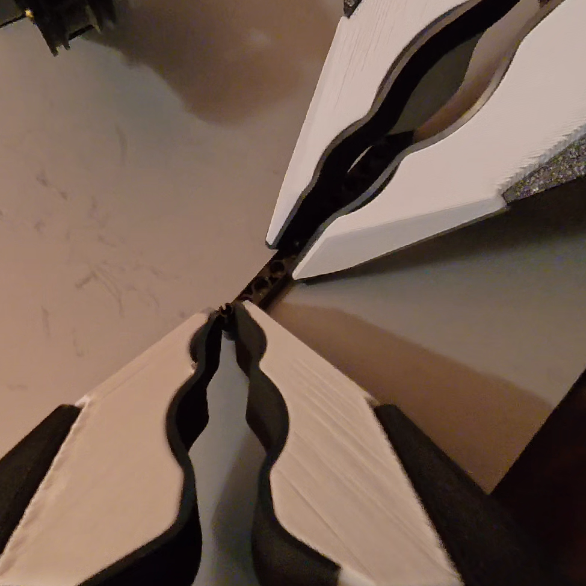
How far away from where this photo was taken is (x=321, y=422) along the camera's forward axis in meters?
0.090

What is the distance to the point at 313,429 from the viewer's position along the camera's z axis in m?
0.088

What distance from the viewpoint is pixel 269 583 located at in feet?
0.236

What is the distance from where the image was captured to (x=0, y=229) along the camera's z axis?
0.170 metres

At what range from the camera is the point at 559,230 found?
0.183 m

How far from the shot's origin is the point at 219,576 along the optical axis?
0.129 metres

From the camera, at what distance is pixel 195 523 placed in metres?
0.067

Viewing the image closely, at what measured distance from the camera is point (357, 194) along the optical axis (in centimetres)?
18.0

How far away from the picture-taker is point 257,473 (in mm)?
142
